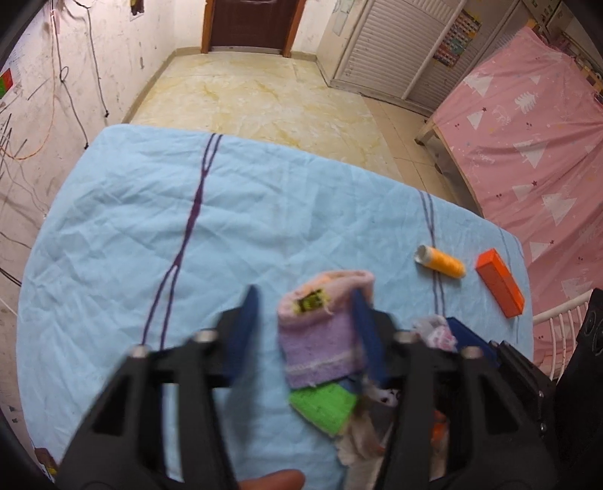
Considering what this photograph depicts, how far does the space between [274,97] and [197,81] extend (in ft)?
2.092

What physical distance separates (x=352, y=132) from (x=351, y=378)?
158.6 centimetres

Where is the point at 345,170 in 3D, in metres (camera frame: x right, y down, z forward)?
(0.035, -0.058, 0.193)

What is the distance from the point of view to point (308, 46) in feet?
5.717

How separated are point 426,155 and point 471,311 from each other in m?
1.812

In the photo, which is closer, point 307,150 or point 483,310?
point 483,310

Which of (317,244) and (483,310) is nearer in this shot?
(317,244)

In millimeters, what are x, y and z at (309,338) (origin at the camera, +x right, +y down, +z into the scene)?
(2, 51, 111)

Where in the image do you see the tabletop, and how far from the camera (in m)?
[113, 234], 0.118 m

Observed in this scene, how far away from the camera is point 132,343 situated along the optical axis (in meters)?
0.097

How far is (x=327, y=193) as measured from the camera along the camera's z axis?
0.583 feet

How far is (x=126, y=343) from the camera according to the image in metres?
0.095

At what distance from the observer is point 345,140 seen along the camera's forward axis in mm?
1393

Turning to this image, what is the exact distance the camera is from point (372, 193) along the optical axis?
0.191m

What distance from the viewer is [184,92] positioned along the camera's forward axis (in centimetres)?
125.1

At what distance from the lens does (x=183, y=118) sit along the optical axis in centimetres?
114.5

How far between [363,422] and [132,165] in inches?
9.38

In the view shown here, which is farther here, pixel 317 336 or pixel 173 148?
pixel 173 148
